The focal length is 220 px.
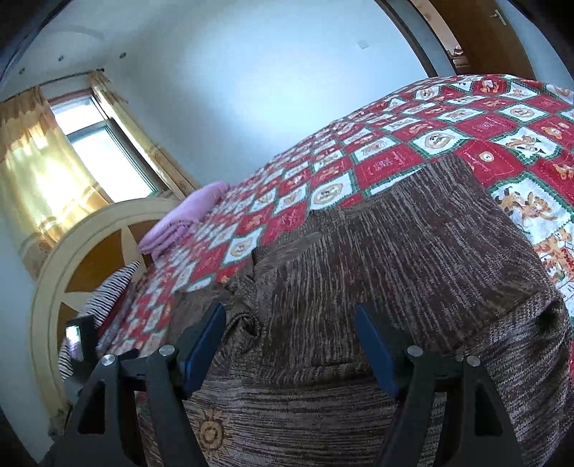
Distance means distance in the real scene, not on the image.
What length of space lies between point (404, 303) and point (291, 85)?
2078mm

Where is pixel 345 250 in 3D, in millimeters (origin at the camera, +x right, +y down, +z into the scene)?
(51, 2, 193)

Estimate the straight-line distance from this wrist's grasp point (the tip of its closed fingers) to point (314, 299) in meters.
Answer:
0.050

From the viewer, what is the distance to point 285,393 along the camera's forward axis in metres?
0.123

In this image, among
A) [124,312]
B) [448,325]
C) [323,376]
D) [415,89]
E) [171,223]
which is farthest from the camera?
[171,223]

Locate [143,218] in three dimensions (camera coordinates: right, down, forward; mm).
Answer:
(-1005, -200, 1288)

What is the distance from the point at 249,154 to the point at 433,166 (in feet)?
6.795

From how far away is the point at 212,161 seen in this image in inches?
80.88

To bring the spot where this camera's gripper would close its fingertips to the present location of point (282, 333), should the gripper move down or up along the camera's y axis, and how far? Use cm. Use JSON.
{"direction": "down", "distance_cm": 3.2}

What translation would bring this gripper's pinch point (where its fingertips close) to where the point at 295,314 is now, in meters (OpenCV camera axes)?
(0.004, 0.018, 0.047)

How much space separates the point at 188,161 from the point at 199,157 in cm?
14.1

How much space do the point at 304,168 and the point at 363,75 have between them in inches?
66.65

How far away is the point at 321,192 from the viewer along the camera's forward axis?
34.3cm

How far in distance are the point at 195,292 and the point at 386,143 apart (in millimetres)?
426

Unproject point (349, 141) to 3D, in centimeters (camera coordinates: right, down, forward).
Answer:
(15.8, -27.4, 51.1)

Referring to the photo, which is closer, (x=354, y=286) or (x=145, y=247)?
(x=354, y=286)

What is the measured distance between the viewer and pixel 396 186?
190 mm

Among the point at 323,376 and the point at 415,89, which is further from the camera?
the point at 415,89

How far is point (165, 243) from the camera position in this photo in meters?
1.073

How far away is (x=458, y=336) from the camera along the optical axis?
0.262 feet

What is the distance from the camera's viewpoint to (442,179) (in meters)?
0.155

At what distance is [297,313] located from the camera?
175 mm

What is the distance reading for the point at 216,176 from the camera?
2.140 m

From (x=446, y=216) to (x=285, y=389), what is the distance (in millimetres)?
170

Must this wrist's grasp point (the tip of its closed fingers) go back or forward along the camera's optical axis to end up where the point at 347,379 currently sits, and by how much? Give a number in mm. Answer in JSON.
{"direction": "back", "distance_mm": 23}

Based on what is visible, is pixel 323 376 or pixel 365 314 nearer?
pixel 365 314

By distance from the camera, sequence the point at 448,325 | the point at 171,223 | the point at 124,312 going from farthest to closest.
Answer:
the point at 171,223 → the point at 124,312 → the point at 448,325
